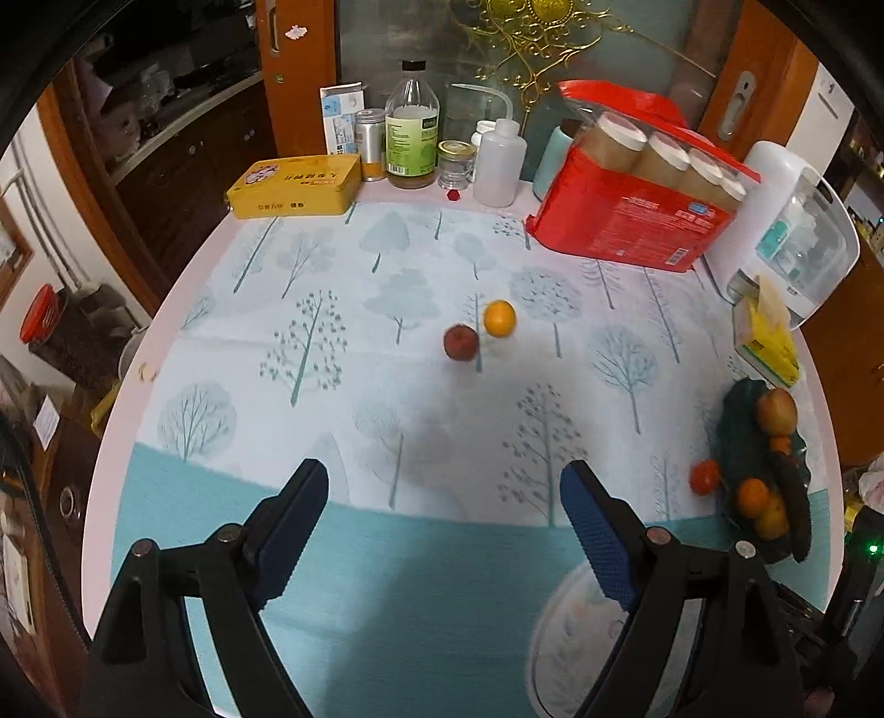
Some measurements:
What's the grasp width for the small orange? Answer in cm.
3.3 centimetres.
the depth at the small orange? Answer in cm.
31.0 centimetres.
camera to the yellow tin distance pls
Answer in cm.
36.9 centimetres.
Distance of the dark red fruit from the lens? Answer in cm.
29.3 centimetres.
